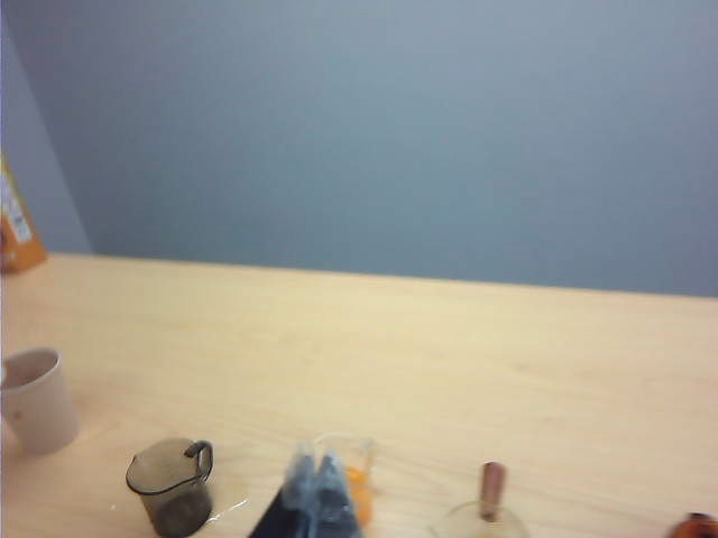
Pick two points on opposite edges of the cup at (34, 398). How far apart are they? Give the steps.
Real size ≈ 10.9 cm
Edges: (22, 352), (49, 452)
Size in pixels = √((49 − 22)² + (452 − 352)²) = 104 px
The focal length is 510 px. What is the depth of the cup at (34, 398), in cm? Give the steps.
Depth = focal length × real size ÷ size in pixels = 510 × 10.9 ÷ 104 = 53.5 cm
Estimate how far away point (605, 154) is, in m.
1.021
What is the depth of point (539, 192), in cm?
110.5
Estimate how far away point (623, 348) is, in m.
0.614
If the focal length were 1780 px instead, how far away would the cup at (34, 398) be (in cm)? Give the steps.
Depth = focal length × real size ÷ size in pixels = 1780 × 10.9 ÷ 104 = 186.6 cm
